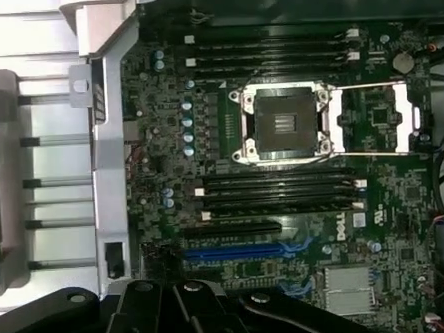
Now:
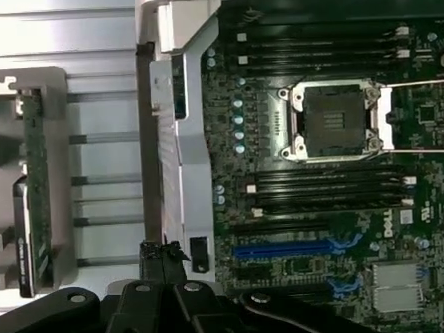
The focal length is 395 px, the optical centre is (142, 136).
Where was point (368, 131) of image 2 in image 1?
[320, 134]
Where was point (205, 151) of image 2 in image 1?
[124, 155]
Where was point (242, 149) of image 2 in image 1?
[191, 152]
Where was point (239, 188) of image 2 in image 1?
[188, 191]
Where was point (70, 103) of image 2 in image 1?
[22, 105]
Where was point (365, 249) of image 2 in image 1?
[317, 252]
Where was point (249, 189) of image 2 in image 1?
[197, 192]
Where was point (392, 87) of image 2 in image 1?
[342, 89]
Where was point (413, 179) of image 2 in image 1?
[364, 182]
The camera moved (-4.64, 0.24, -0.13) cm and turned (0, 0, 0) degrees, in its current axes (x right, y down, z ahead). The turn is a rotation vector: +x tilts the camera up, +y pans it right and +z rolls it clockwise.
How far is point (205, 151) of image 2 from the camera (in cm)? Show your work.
Match in image 1: (124, 155)
Lens distortion: small
Without the rotation = (124, 155) rotated by (0, 0, 0) degrees = (124, 155)
Disparity in x = 124 − 205 = -81 px
Pixels from centre = 124 − 142 = -18 px
Depth = (focal length × move right − pixels from centre × move ahead) / disparity = (395 × (-4.64) − (-18) × (-0.13)) / (-81) = (-1832.8 − 2.34) / (-81) = -1835.14 / (-81) = 22.7 cm
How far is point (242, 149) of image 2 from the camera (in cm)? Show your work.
Match in image 1: (191, 152)
Lens distortion: small
Without the rotation = (191, 152) rotated by (0, 0, 0) degrees = (191, 152)
Disparity in x = 191 − 242 = -51 px
Pixels from centre = 191 − 142 = 49 px
Depth = (focal length × move right − pixels from centre × move ahead) / disparity = (395 × (-4.64) − 49 × (-0.13)) / (-51) = (-1832.8 − (-6.37)) / (-51) = -1826.43 / (-51) = 35.8 cm
